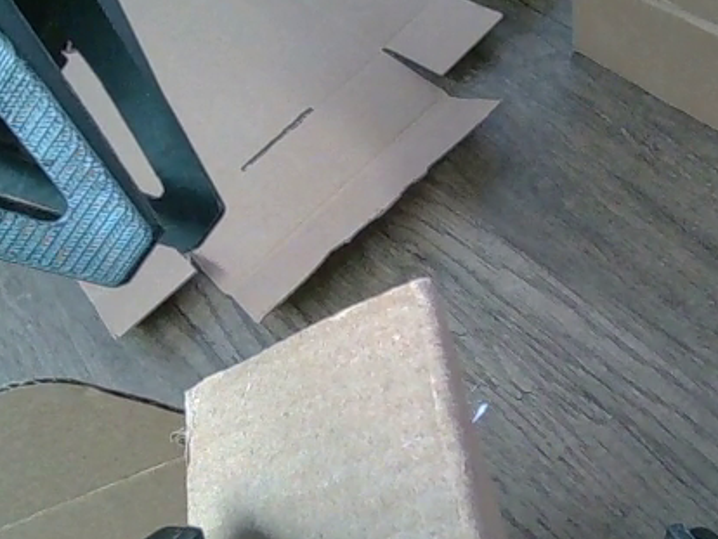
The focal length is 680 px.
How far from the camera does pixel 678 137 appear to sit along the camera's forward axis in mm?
363

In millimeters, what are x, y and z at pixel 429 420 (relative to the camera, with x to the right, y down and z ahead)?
(9, 19, 84)

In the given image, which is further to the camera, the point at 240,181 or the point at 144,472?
the point at 240,181

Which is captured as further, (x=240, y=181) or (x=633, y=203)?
(x=240, y=181)

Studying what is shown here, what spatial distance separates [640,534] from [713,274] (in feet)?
0.436

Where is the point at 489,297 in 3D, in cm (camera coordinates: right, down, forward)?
(6.9, 1.5, 34.9)

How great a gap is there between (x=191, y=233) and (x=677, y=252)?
0.837ft

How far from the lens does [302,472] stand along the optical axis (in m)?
0.093

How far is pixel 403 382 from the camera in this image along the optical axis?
89mm

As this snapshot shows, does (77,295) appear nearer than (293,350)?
No

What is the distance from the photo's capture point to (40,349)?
0.415 metres

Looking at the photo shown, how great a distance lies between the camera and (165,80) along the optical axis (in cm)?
49.4

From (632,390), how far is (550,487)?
0.197 ft

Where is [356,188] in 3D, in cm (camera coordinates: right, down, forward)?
(-0.1, -4.6, 39.4)

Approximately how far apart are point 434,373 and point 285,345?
2.8 centimetres

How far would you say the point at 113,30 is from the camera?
171mm

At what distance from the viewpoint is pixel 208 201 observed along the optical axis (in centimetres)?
17.6

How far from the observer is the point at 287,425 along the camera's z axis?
99 mm

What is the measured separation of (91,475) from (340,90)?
1.113 ft

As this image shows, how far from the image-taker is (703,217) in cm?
33.6

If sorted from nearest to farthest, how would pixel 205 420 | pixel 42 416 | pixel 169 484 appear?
pixel 205 420, pixel 42 416, pixel 169 484

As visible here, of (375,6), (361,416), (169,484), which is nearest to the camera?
(361,416)

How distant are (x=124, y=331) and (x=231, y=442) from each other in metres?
0.289
